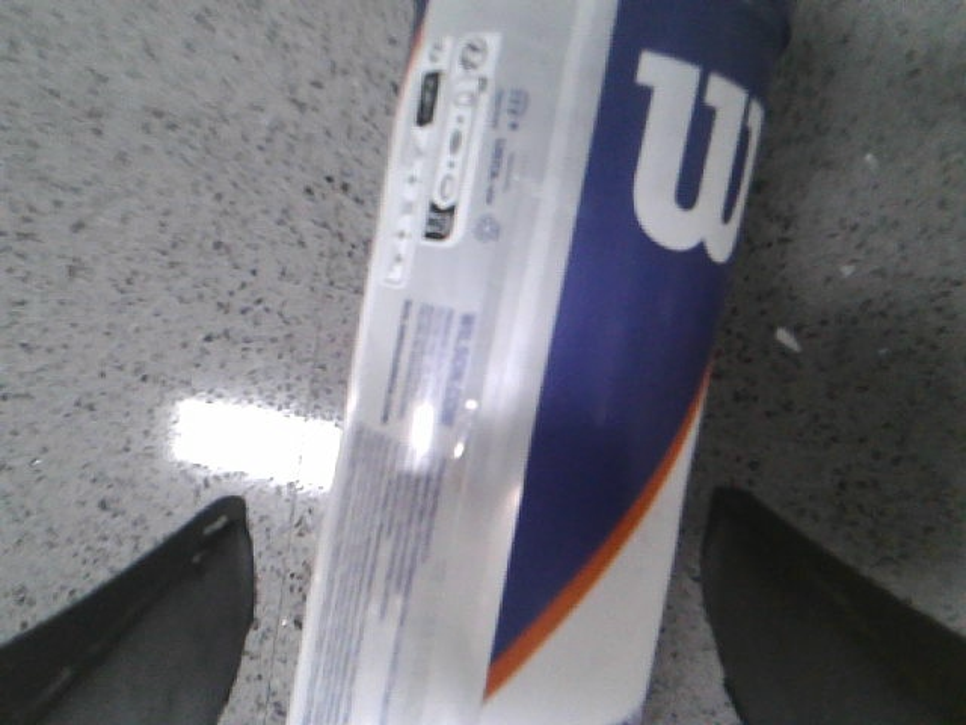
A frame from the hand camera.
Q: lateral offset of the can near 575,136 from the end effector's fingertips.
1.2cm to the right

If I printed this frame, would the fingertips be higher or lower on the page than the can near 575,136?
lower

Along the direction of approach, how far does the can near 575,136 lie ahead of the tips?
2.3cm

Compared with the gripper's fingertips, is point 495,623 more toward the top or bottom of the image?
bottom

